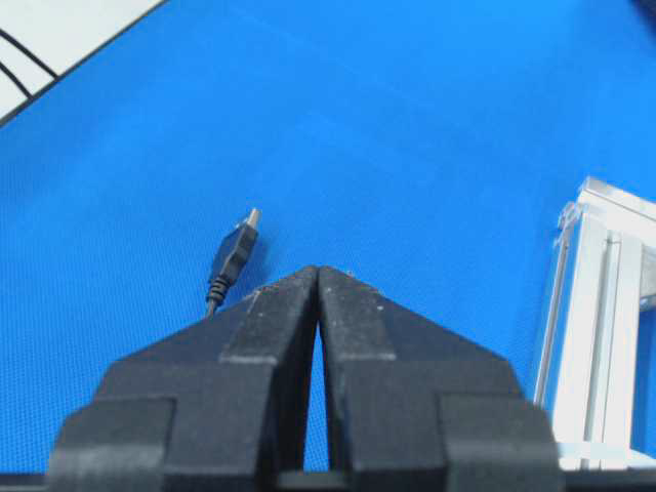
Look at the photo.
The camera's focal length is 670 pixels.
Question: If I'm looking through this camera, how far away is the plug near <237, 251>?
Answer: I'd estimate 255 mm.

Question: Pixel <338, 334> nearer to the lens than pixel <375, 267>? True or false?
Answer: True.

Question: Is pixel <346, 47> nearer to the point the photo was taken from than pixel <517, 449>? True or false?
Answer: False.

Question: What is the true 3D distance from the plug near <237, 251> to pixel <375, 267>?
Answer: Around 64 mm.

